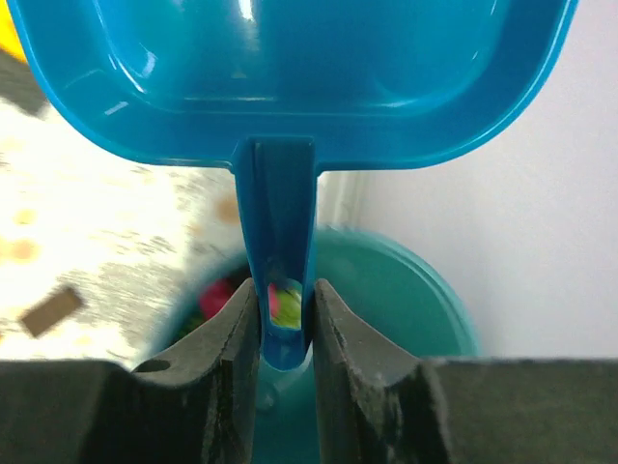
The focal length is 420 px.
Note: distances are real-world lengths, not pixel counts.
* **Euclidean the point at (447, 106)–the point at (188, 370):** 89 millimeters.
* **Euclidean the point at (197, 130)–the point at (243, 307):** 48 millimeters.
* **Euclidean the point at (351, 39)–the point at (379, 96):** 16 millimeters.
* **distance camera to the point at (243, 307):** 112 millimeters.
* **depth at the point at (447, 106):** 110 millimeters.
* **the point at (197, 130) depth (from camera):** 108 millimeters.
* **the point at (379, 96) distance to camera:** 113 millimeters.
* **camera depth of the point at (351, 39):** 107 millimeters.
